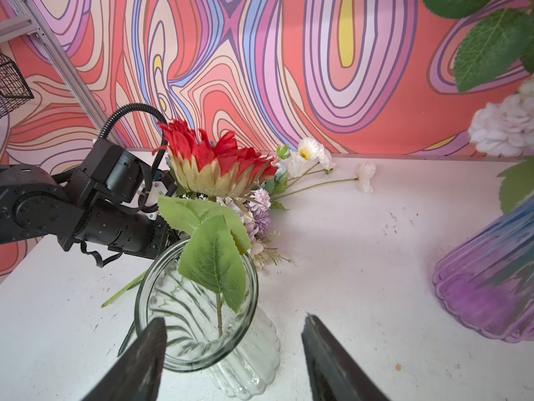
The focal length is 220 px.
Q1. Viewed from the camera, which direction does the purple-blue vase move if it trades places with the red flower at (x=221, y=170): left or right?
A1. Left.

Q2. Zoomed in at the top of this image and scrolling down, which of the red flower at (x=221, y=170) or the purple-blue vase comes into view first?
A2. The red flower.

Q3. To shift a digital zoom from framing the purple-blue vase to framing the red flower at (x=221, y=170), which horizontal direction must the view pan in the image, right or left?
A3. Left.

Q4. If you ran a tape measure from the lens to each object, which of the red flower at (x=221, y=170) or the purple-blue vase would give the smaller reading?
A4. The red flower.

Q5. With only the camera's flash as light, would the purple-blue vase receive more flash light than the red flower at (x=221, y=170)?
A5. No.

